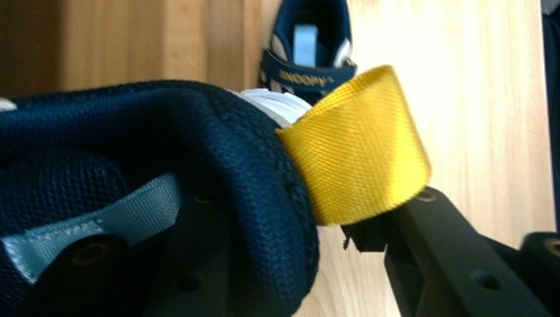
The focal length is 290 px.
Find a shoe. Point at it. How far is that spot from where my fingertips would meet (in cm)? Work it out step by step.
Where the fingertips would meet: pixel (292, 146), depth: about 10.8 cm
Shoe: pixel (308, 66), depth: about 29.2 cm
Ahead = object depth - fingertip depth = 29.2 - 10.8 = 18.4 cm
Right of the fingertips: about 2.4 cm
Down from the fingertips: about -8.9 cm
Total distance = sqrt(ahead^2 + right^2 + down^2) = sqrt(18.4^2 + 2.4^2 + (-8.9)^2) = 20.6 cm
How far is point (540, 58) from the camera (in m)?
0.313
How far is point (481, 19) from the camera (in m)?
0.322
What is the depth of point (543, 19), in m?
0.326
